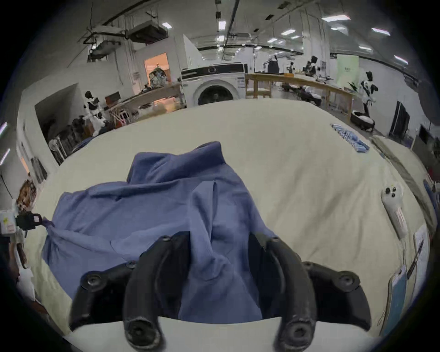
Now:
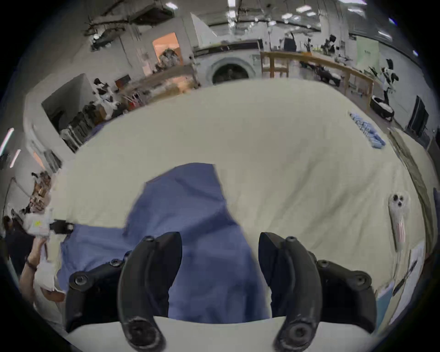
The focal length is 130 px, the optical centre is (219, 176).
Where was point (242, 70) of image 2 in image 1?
[227, 93]
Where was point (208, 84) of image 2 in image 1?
[194, 105]
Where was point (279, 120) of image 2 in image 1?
[265, 133]
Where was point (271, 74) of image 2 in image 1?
[254, 97]
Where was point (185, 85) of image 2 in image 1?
[172, 107]
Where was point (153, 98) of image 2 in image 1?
[139, 118]
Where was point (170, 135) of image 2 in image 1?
[157, 148]
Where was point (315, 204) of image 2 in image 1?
[310, 204]
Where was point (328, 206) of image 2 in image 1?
[324, 205]
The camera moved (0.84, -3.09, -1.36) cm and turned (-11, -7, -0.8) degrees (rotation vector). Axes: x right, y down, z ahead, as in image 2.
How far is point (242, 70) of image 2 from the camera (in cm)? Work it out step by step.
Match in image 1: (227, 93)
Lens distortion: too large to triangulate
Depth by eye ≈ 93.3 cm
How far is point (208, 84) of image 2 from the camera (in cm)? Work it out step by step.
Match in image 1: (194, 105)
Lens distortion: too large to triangulate
Depth by eye ≈ 106.7 cm
